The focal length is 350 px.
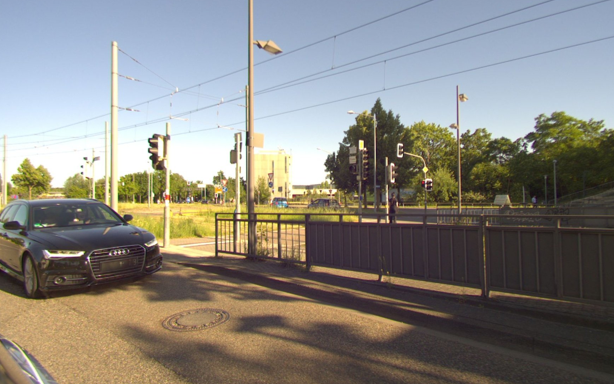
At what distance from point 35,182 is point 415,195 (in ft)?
265

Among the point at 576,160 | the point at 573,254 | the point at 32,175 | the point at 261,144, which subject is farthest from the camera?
the point at 32,175

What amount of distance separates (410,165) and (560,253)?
37.0 meters

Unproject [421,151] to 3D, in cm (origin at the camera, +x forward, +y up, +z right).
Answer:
(7226, 817, 2353)

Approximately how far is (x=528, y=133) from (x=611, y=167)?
13550 millimetres

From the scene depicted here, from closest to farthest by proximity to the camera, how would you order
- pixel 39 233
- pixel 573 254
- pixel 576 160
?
1. pixel 573 254
2. pixel 39 233
3. pixel 576 160

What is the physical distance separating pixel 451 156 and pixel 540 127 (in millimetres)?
17253

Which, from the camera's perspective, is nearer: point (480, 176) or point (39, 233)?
point (39, 233)

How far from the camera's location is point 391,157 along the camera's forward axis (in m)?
37.7

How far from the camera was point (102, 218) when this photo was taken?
25.1ft

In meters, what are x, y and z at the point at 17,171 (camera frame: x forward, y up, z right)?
(76.59, 4.35, -61.83)

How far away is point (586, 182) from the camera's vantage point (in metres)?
52.9

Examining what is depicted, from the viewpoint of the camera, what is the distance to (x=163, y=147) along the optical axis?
1011 centimetres

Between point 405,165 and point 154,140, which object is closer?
point 154,140

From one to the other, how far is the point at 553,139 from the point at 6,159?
7907 cm

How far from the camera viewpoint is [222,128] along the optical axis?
22124mm

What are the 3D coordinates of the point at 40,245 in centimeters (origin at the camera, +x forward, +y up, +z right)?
(580, -85, -430)

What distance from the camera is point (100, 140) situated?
35.7 meters

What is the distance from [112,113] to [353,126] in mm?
35344

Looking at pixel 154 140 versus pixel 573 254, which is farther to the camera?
pixel 154 140

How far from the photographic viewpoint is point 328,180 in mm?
58789

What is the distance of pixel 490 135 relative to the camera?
7172cm

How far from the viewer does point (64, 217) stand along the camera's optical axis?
7.86 metres
